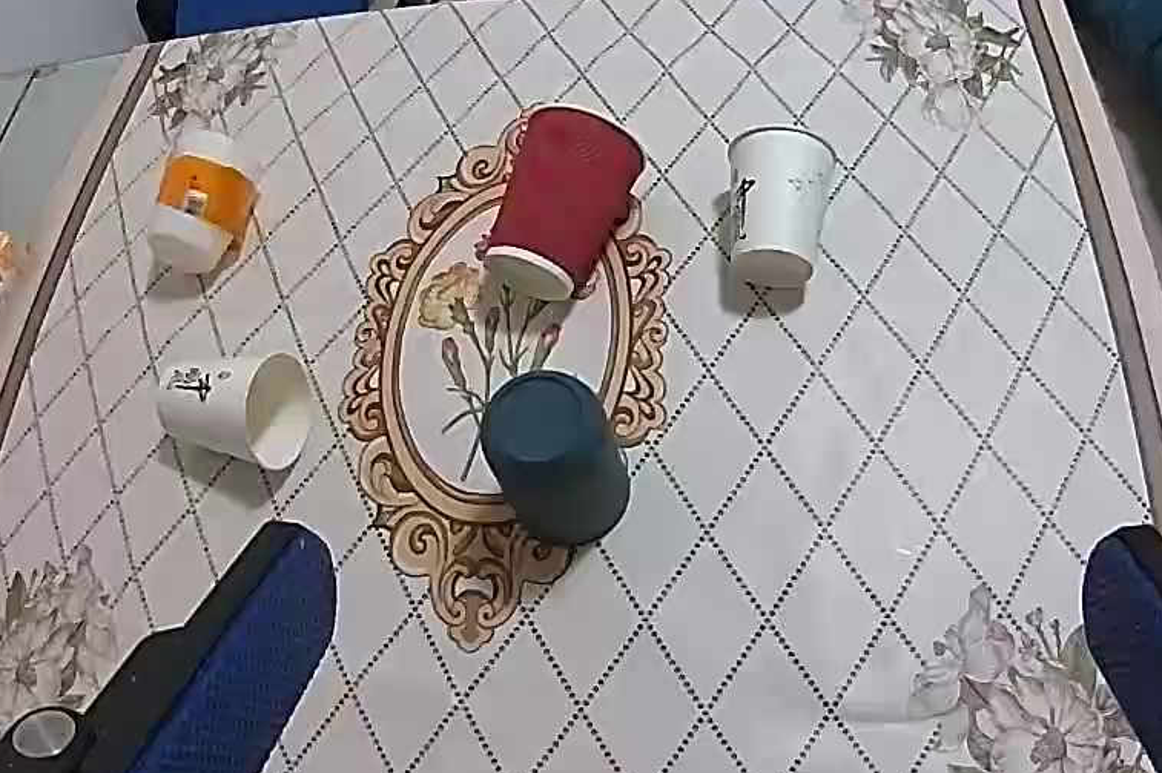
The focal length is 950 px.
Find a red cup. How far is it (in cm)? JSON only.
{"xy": [561, 203], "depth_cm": 58.2}
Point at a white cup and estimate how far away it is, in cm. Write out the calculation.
Location: (779, 207)
Edge pixels: (776, 287), (786, 127)
Size in pixels = √((786 - 776)² + (287 - 127)²) = 160 px
Physical size ≈ 10.1 cm
Distance from the camera = focal length · physical size / size in pixels = 950 · 10.1 / 160 = 60.0 cm
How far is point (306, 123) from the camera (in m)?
0.725
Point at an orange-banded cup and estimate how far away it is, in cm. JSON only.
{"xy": [203, 195], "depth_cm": 60.7}
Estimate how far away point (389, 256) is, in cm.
64.3
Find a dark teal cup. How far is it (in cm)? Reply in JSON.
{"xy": [556, 456], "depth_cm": 44.6}
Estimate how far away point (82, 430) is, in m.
0.569
